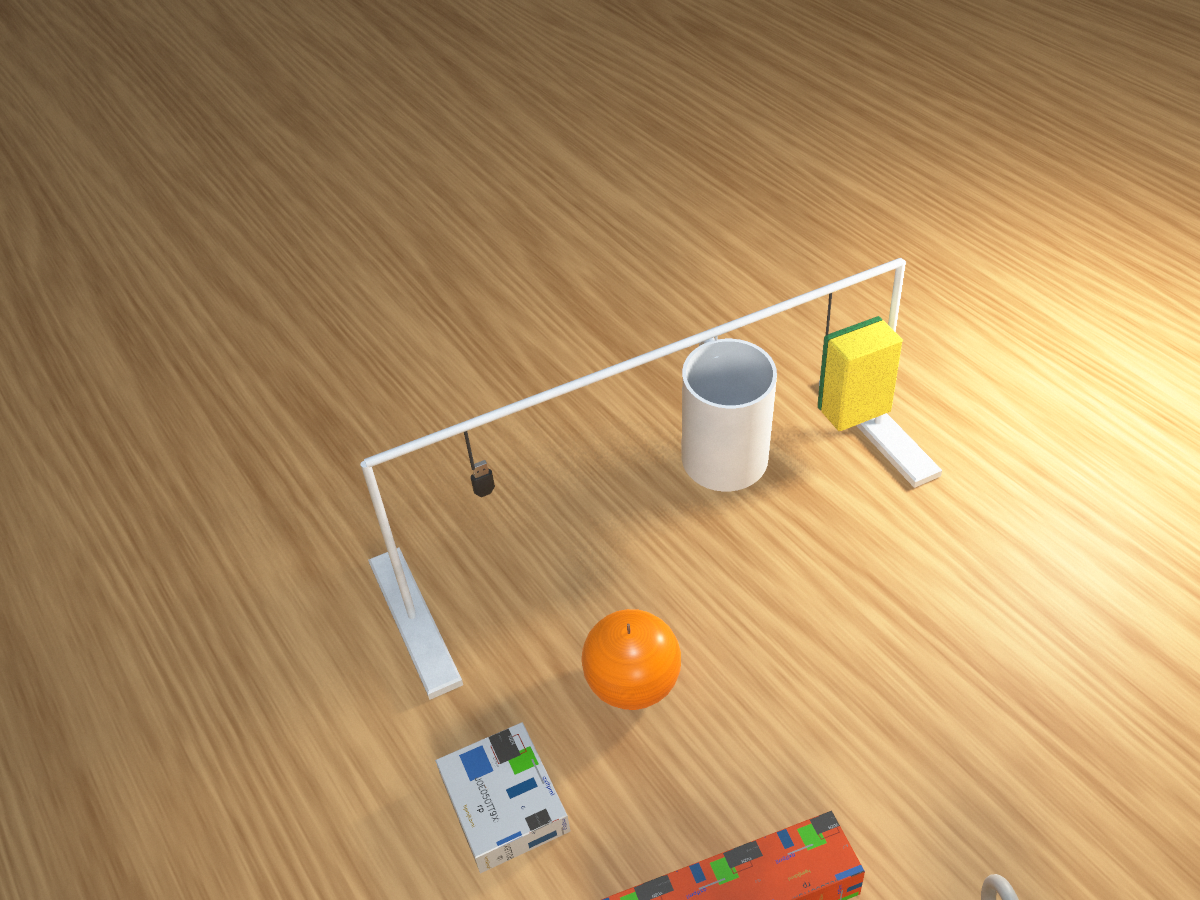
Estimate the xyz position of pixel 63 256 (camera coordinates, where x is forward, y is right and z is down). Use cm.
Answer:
(145.0, -65.8, -23.7)

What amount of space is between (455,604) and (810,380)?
0.43 m

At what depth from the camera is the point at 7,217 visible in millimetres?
1519

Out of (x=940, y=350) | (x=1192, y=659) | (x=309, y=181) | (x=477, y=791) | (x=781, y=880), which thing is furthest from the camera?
(x=309, y=181)

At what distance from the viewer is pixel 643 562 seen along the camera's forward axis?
1059 mm

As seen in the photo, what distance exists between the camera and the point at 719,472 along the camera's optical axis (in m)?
0.98

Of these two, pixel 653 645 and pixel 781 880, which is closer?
pixel 781 880

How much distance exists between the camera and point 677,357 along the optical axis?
1.25m

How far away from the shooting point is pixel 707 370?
98.6cm

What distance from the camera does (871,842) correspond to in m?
0.86

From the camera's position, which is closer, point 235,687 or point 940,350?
point 235,687

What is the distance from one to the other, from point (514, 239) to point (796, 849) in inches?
32.50

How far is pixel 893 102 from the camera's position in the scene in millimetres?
1565

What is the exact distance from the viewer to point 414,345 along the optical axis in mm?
1288

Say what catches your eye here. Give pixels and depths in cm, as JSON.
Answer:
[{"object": "USB stick", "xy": [482, 479], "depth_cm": 94.6}, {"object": "sponge", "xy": [858, 373], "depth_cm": 101.8}]

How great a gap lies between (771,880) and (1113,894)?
0.24 m

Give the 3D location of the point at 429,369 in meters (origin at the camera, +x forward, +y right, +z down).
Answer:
(1.259, -0.182, -0.086)

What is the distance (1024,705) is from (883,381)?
0.970 feet
